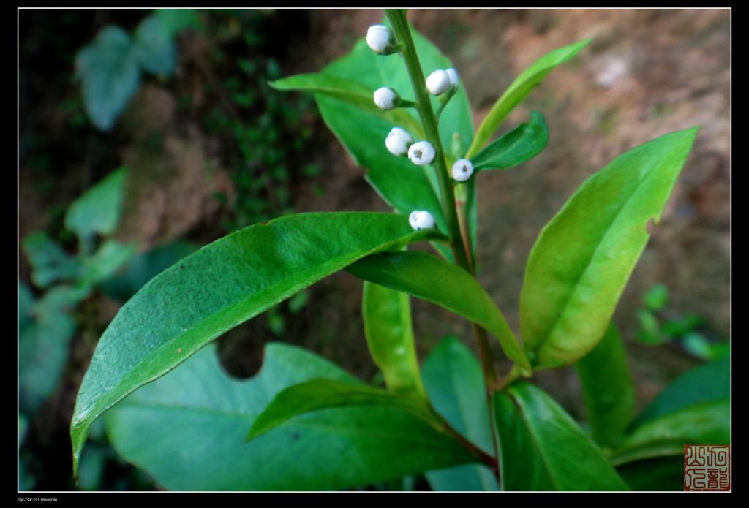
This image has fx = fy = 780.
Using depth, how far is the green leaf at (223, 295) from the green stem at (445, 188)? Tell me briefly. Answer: Around 2.8 inches, point to point.
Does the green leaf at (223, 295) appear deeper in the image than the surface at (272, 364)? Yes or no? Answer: No.
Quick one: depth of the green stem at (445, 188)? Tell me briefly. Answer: Its depth is about 8.9 inches.
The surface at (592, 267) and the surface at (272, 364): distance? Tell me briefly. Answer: 5.6 inches
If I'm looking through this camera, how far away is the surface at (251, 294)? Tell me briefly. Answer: About 8.0 inches from the camera.
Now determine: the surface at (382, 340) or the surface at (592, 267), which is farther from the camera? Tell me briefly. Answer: Farther: the surface at (382, 340)
